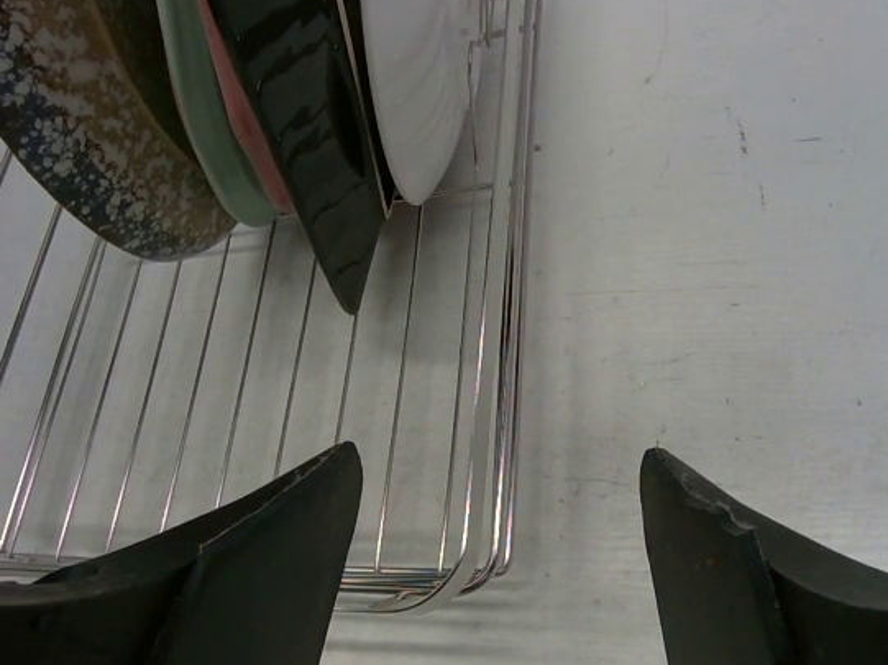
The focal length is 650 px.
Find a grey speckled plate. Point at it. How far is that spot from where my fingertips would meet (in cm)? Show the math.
Where the fingertips would meet: pixel (498, 464), depth ~ 14.9 cm
Grey speckled plate: pixel (89, 115), depth ~ 21.3 cm
Forward = object depth - fingertip depth = 21.3 - 14.9 = 6.4 cm
Right of the fingertips ~ -14.0 cm
Down from the fingertips ~ -10.9 cm
Total distance = sqrt(forward**2 + right**2 + down**2) = sqrt(6.4**2 + (-14.0)**2 + (-10.9)**2) = 18.9 cm
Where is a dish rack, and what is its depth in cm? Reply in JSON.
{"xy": [166, 386], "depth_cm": 37.3}
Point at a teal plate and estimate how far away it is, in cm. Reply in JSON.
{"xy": [224, 161], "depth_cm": 25.9}
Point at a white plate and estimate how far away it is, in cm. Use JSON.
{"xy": [421, 30], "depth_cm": 23.0}
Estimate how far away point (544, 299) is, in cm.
32.8
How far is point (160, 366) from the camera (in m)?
0.380
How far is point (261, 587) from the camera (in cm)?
9.4
